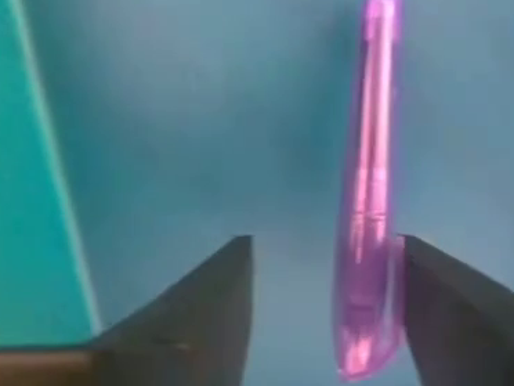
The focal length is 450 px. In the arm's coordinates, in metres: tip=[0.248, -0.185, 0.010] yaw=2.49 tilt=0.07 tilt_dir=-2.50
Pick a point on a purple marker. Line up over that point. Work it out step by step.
Purple marker: at (366, 313)
Where the gripper would land: (319, 219)
Gap right in the image ≈ 0.009 m
Gap up in the image ≈ -0.010 m
Image right, in the arm's axes = (cos(yaw), sin(yaw)) = (cos(2.49), sin(2.49)) = (-0.795, 0.606)
Image up, in the arm's axes = (-sin(yaw), cos(yaw)) = (-0.606, -0.795)
Move = gap right × image right + gap up × image up = 0.009 × (-0.795, 0.606) + (-0.010) × (-0.606, -0.795) = (-0.001, 0.013) m
Goal = tip + move = (0.248, -0.185) + (-0.001, 0.013) = (0.247, -0.172) m
Distance to move = √((-0.001)² + 0.013²) = 0.013 m
Already lined up (within 0.02 m)? 0.013 < 0.02, so yes
